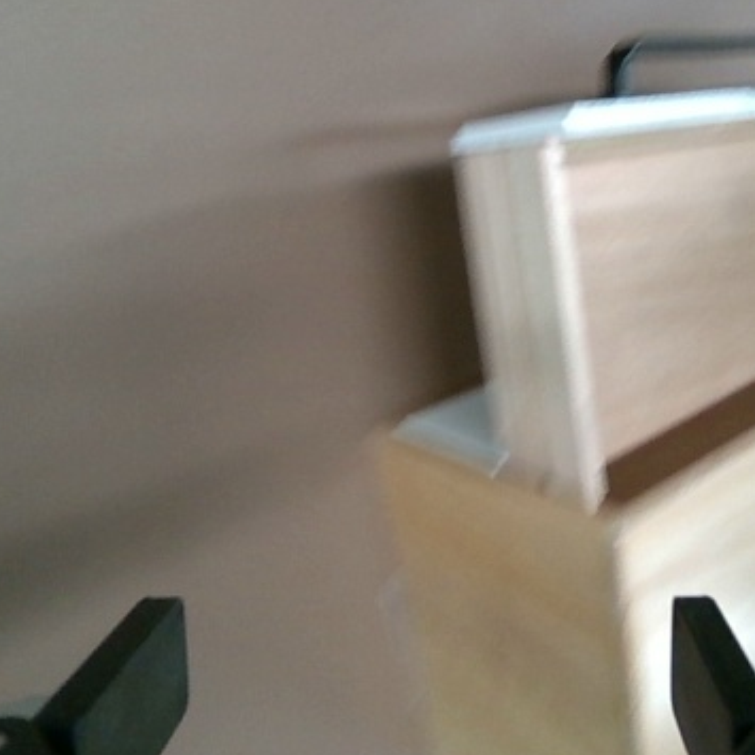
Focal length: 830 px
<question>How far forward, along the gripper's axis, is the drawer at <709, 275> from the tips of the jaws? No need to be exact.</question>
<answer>About 406 mm</answer>
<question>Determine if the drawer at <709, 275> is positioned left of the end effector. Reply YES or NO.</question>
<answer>NO</answer>
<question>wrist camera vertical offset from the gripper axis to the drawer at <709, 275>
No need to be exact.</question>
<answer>Up: 46 mm</answer>
